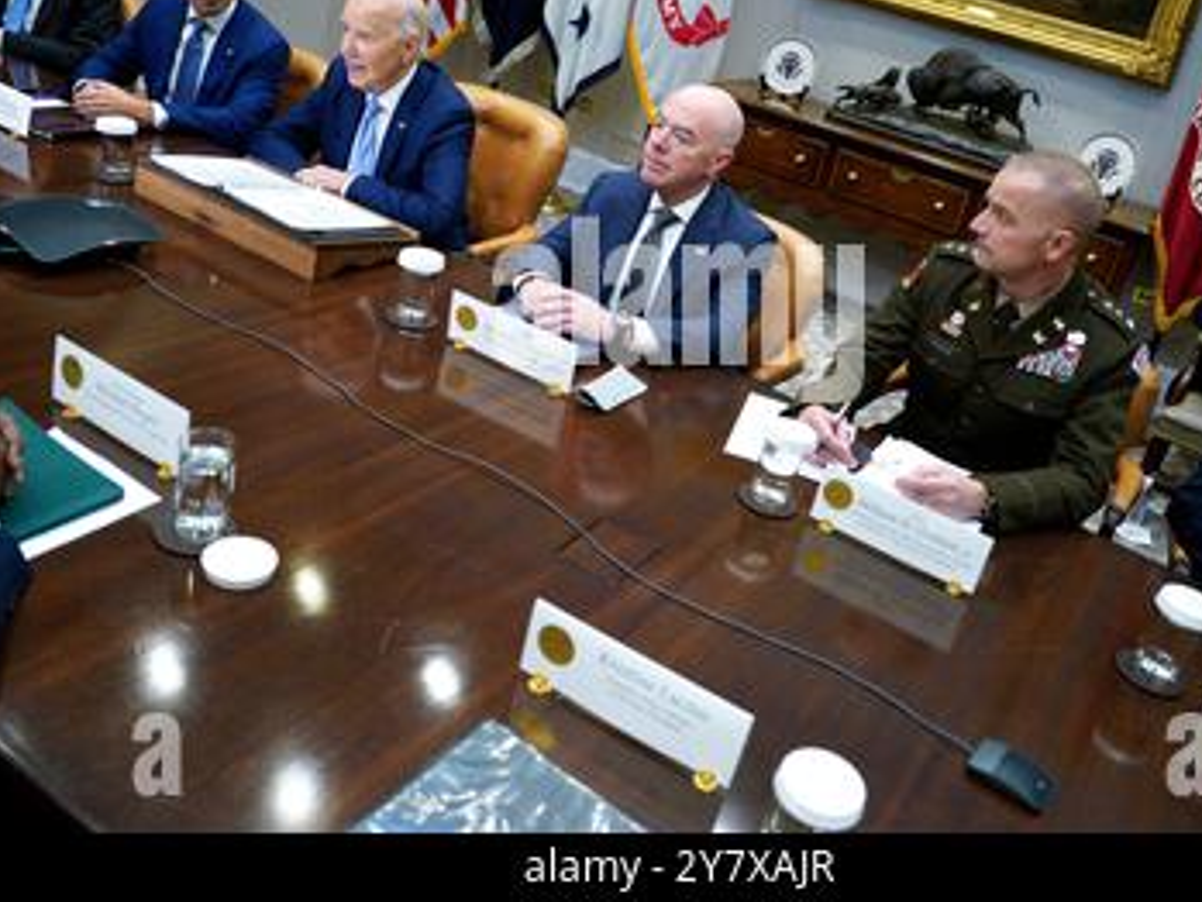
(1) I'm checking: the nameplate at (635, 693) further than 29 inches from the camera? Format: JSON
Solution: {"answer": true}
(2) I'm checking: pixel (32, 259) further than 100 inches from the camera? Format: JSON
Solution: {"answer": false}
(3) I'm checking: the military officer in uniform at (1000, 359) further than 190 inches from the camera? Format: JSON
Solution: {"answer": false}
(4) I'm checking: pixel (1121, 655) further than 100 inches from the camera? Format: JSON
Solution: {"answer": false}
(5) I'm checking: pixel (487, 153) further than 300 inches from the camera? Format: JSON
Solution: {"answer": false}
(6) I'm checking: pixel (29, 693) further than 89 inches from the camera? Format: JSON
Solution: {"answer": false}
